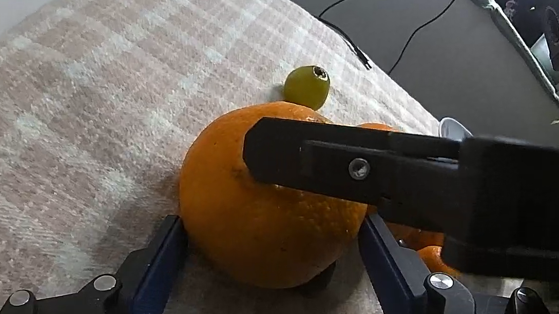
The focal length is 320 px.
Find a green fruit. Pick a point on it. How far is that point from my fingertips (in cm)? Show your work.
Where the fingertips would meet: pixel (273, 219), depth ≈ 13.1 cm
Green fruit: pixel (306, 86), depth ≈ 21.4 cm
Forward = object depth − fingertip depth = 21.4 − 13.1 = 8.3 cm
Right of the fingertips ≈ 2.2 cm
Down from the fingertips ≈ -6.9 cm
Total distance = √(forward² + right² + down²) = √(8.3² + 2.2² + (-6.9)²) = 11.0 cm
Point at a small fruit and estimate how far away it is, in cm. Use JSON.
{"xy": [431, 255], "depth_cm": 17.0}
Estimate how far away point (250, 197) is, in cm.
9.4
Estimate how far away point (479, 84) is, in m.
0.612
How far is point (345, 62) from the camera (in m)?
0.322
